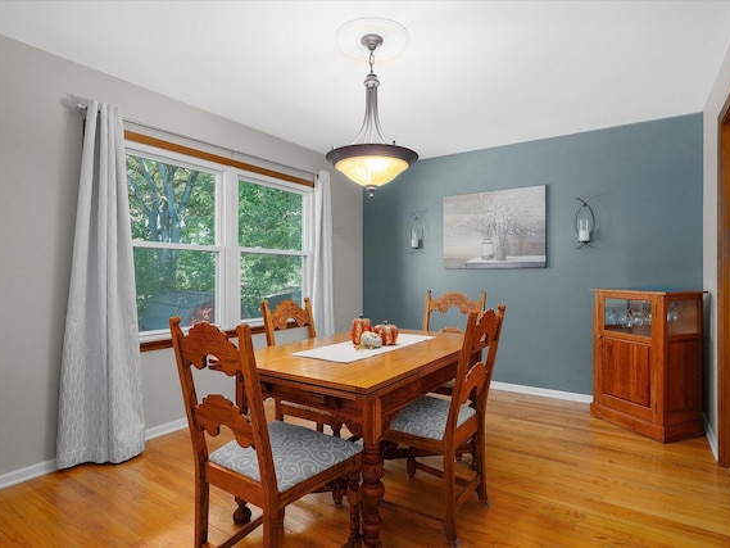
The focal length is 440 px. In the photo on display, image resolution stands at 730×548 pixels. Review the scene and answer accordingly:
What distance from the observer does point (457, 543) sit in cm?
181

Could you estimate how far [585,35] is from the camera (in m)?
2.29

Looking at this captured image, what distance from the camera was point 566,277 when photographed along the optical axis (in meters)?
3.84

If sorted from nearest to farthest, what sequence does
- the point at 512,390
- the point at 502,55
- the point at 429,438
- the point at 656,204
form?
the point at 429,438 → the point at 502,55 → the point at 656,204 → the point at 512,390

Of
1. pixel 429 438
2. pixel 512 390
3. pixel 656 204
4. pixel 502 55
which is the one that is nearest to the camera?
pixel 429 438

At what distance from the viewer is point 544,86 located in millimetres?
2903

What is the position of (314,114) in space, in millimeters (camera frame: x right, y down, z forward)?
(-392, -1255, 3467)

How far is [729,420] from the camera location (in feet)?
7.99

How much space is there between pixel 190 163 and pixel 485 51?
2.25m

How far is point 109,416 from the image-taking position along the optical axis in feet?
8.73

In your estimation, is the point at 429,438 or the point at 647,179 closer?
the point at 429,438

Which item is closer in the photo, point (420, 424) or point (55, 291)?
point (420, 424)

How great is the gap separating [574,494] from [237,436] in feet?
5.75

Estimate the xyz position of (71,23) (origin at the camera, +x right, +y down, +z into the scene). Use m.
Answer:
(-1.51, -1.29, 2.29)

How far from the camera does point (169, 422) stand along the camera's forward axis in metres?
3.18

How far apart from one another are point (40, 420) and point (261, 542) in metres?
1.59

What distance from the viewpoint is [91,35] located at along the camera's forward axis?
2.39 metres

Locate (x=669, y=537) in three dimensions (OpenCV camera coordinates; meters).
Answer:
(1.30, 1.12, 1.84)

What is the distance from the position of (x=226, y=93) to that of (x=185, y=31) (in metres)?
0.76

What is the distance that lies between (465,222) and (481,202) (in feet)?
0.83

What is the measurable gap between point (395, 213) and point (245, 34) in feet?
8.97

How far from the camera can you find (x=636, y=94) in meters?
3.01

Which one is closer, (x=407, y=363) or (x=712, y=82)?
(x=407, y=363)
